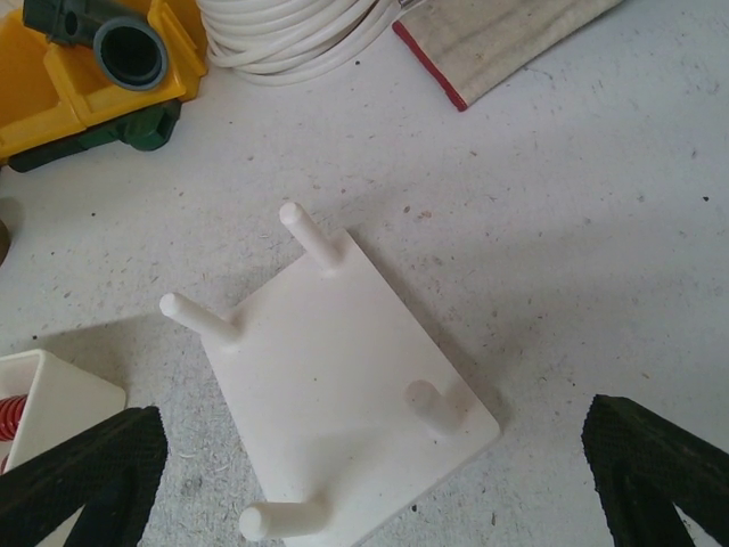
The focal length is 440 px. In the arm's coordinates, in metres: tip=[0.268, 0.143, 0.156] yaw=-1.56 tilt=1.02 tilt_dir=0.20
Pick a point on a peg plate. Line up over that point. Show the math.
Peg plate: pixel (343, 365)
Spot straight below the gripper: (460, 481)
Offset right in the image ≈ -0.056 m
Offset up in the image ≈ 0.061 m
Image right, in the arm's axes = (cos(yaw), sin(yaw)) = (cos(-1.56), sin(-1.56)) = (0.011, -1.000)
Image up, in the arm's axes = (-sin(yaw), cos(yaw)) = (1.000, 0.011)
Move = offset right · image right + offset up · image up = -0.056 · (0.011, -1.000) + 0.061 · (1.000, 0.011) = (0.060, 0.057) m
Goal = tip + move = (0.268, 0.143) + (0.060, 0.057) = (0.328, 0.200) m
Distance to move = √(0.060² + 0.057²) = 0.083 m
Lined up already (within 0.02 m)? 0.083 ≥ 0.02, so no
